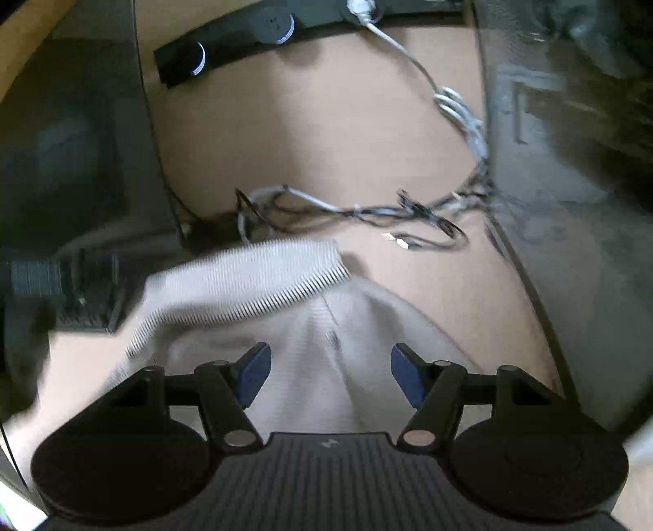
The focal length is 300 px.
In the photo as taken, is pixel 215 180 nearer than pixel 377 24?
No

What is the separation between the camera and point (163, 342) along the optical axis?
0.302 metres

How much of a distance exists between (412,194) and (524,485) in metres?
0.478

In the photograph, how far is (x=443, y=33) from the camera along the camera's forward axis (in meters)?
0.341

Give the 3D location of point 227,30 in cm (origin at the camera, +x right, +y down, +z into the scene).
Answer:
(-14.5, -37.3, 34.4)

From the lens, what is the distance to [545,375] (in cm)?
19.3

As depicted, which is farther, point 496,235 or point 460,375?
point 496,235

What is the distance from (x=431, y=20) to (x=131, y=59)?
1.370 ft

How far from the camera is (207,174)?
474mm

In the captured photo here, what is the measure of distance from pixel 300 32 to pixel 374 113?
0.570 feet

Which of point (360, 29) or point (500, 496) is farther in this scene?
point (360, 29)

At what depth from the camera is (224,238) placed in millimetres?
471

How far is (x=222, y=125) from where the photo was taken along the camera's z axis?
43.3cm

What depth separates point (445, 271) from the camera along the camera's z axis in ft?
1.086

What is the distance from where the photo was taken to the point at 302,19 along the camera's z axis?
342mm

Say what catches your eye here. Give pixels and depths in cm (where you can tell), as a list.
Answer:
- dark monitor (579, 163)
- light grey ribbed garment (261, 281)
- black power strip (244, 36): 35.2 cm
- tan table (309, 135): 44.8 cm

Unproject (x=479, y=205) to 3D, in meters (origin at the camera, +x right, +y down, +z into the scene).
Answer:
(0.225, -0.107, 0.408)

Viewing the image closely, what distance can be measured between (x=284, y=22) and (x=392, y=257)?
377 millimetres
